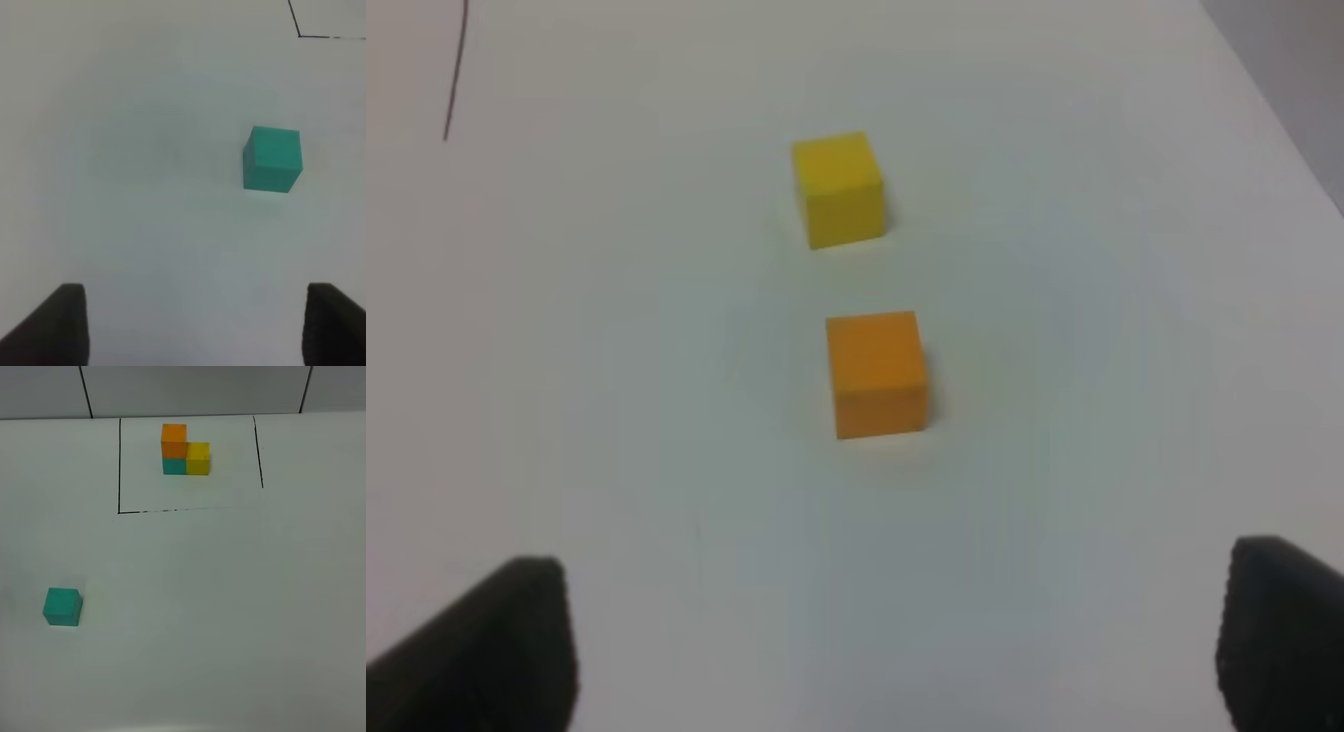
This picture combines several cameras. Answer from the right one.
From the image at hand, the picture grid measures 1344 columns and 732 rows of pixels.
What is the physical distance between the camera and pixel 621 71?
0.58 m

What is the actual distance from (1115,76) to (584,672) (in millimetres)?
462

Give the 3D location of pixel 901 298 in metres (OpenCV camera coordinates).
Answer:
(0.022, -0.035, 0.470)

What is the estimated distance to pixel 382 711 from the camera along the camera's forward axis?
0.259 ft

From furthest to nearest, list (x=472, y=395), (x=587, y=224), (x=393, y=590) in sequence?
(x=587, y=224), (x=472, y=395), (x=393, y=590)

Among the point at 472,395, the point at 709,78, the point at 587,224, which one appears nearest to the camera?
the point at 472,395

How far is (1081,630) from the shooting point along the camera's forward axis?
0.36 metres

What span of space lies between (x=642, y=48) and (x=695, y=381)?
0.28m

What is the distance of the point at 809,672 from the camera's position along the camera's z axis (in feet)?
1.15

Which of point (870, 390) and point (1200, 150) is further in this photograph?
point (1200, 150)

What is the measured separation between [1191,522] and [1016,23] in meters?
0.38

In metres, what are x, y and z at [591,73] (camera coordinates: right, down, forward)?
(-0.165, -0.182, 0.581)

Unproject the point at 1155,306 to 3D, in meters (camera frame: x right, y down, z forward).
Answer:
(0.149, -0.031, 0.468)

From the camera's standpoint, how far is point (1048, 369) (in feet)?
1.45

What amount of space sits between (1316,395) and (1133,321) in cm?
8.8

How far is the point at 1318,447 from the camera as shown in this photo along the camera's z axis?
415 mm

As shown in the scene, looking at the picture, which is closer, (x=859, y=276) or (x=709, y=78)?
(x=859, y=276)

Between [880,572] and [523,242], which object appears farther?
[523,242]

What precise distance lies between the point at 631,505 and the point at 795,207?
19.7 cm

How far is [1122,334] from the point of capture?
455 millimetres

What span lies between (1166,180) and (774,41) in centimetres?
26.3

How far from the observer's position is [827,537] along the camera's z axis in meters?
0.39

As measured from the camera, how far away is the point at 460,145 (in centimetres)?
53.7
